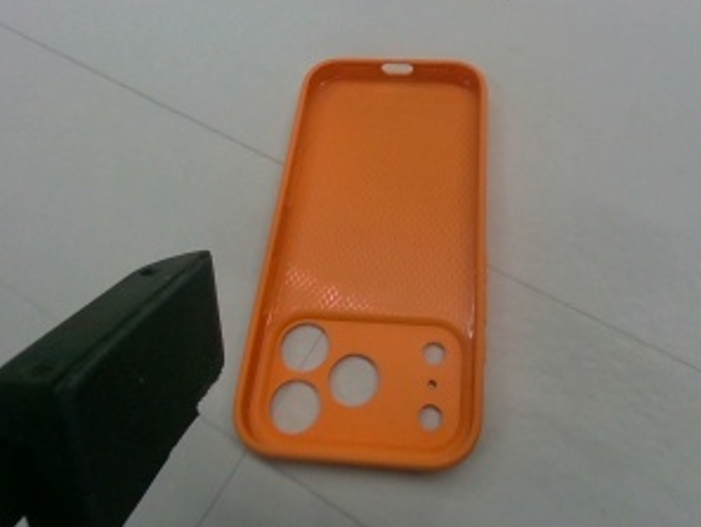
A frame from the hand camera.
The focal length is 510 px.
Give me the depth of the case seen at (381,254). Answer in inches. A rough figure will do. 7 in
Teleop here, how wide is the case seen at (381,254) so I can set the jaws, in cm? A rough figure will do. 8 cm
